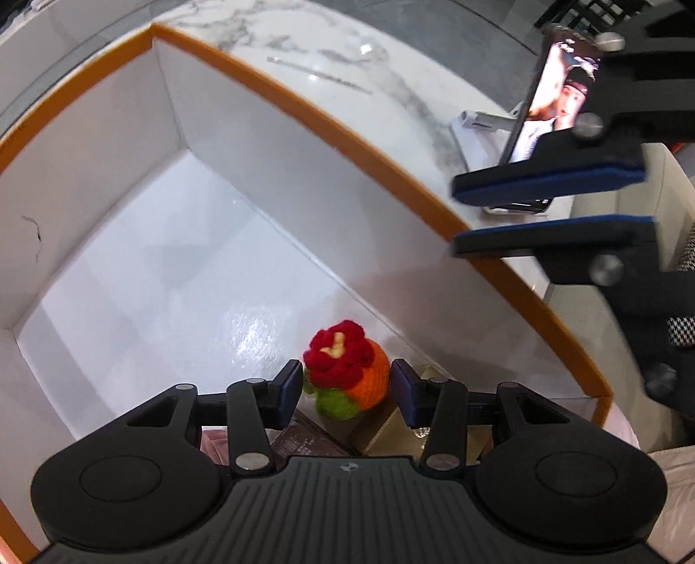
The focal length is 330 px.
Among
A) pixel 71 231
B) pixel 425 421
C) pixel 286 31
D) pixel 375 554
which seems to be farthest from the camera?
pixel 286 31

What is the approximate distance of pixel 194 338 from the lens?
0.489ft

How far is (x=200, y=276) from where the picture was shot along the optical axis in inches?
6.22

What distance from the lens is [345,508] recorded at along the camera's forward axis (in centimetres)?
5.0

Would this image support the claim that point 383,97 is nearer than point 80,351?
No

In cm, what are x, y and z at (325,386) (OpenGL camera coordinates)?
(-0.9, -3.7, -13.1)

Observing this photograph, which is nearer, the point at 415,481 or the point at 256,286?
the point at 415,481

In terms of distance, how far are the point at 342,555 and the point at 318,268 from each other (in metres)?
0.146

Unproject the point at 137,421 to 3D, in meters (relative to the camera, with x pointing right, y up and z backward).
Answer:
(-0.057, -0.034, -0.071)

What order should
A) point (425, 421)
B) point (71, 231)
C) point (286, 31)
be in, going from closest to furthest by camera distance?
1. point (425, 421)
2. point (71, 231)
3. point (286, 31)

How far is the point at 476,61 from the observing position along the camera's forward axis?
989 mm

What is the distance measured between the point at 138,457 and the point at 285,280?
4.76 inches

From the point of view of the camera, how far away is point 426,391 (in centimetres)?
10.6

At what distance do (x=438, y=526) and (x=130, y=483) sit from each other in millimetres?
60

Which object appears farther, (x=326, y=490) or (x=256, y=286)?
(x=256, y=286)

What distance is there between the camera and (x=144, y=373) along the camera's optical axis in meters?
0.139

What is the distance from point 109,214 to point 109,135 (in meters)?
0.051

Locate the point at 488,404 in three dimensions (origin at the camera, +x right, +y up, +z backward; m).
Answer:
(0.043, -0.033, -0.089)

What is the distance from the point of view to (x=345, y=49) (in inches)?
9.51

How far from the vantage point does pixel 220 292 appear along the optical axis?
157 millimetres

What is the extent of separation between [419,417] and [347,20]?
1.202 feet

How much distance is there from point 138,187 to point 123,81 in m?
0.072

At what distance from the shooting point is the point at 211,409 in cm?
8.8
